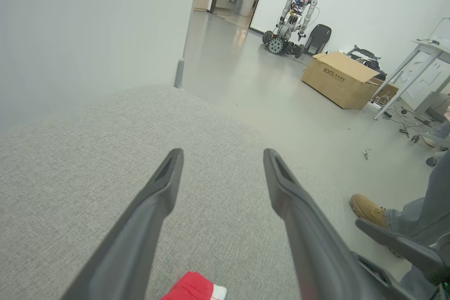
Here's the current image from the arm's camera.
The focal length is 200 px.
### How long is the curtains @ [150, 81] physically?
Curtains not found.

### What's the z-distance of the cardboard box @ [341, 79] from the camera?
1.84 m.

